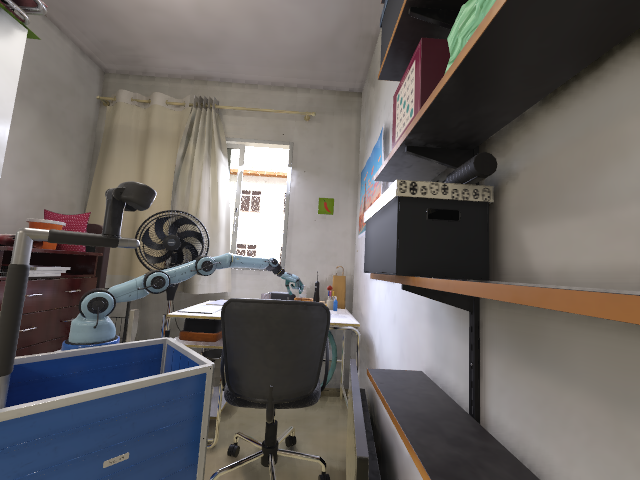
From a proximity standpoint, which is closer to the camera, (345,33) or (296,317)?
(296,317)

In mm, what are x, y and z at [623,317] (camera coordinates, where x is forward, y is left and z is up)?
(172, -191, -49)

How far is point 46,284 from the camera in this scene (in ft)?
4.861

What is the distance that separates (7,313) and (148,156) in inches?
79.27

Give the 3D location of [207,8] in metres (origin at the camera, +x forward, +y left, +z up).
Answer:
(1.818, 0.748, 1.539)

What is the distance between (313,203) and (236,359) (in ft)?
5.135

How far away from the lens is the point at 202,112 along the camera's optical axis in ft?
7.789

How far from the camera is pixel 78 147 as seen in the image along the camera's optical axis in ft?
7.491

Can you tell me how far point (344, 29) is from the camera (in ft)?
6.289

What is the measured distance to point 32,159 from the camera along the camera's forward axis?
1920 mm

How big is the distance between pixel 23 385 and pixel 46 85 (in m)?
2.140

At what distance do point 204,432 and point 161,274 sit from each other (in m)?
0.751

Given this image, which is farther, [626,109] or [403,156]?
[403,156]

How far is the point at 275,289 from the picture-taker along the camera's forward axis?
2.366m

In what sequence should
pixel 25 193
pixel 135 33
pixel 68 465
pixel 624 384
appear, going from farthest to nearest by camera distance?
pixel 135 33 > pixel 25 193 > pixel 68 465 > pixel 624 384

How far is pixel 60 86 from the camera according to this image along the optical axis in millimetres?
2093

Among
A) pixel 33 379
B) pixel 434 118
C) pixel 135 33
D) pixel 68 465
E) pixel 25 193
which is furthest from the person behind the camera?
pixel 135 33

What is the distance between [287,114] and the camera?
8.310ft

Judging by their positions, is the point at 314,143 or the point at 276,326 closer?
the point at 276,326

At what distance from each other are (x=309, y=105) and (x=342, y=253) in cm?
141.2

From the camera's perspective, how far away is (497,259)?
571 millimetres

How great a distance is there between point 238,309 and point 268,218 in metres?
14.261

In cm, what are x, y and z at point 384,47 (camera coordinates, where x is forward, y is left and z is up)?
(90.4, -21.3, 63.6)
